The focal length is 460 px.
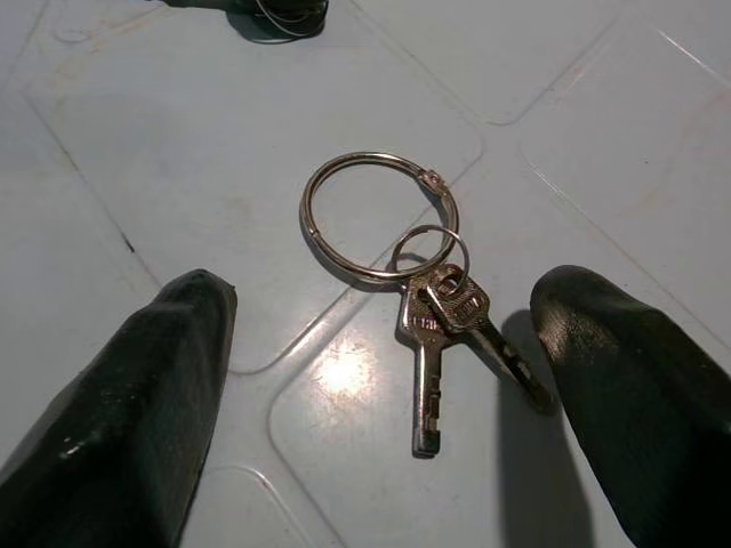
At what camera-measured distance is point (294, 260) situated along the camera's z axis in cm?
11.3

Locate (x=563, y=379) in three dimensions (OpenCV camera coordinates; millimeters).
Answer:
(39, 22, 91)

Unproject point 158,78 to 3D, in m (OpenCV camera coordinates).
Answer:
(-0.059, -0.054, 0.132)

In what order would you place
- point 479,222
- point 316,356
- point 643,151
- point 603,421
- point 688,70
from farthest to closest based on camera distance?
point 688,70, point 643,151, point 479,222, point 316,356, point 603,421

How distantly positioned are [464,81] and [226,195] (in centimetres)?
8.9

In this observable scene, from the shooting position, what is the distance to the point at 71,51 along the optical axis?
0.430ft

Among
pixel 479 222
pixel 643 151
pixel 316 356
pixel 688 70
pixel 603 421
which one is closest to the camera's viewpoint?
pixel 603 421

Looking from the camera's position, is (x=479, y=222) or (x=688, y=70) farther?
(x=688, y=70)

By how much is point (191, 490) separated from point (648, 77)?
0.659ft

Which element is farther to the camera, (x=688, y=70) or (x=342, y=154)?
(x=688, y=70)

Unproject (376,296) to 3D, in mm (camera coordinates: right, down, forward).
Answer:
(3, 7, 113)

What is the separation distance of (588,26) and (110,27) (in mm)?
172

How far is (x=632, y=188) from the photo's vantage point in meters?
0.146

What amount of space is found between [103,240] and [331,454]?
71 millimetres

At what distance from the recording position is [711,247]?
0.141 meters

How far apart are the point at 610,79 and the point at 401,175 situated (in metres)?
0.099

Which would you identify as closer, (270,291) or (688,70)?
(270,291)

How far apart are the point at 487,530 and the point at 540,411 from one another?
29 mm

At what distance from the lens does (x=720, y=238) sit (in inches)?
5.65

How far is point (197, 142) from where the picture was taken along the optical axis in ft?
0.407

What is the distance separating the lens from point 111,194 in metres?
0.113

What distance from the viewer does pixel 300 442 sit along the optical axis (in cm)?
9.5

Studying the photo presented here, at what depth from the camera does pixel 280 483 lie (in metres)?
0.091
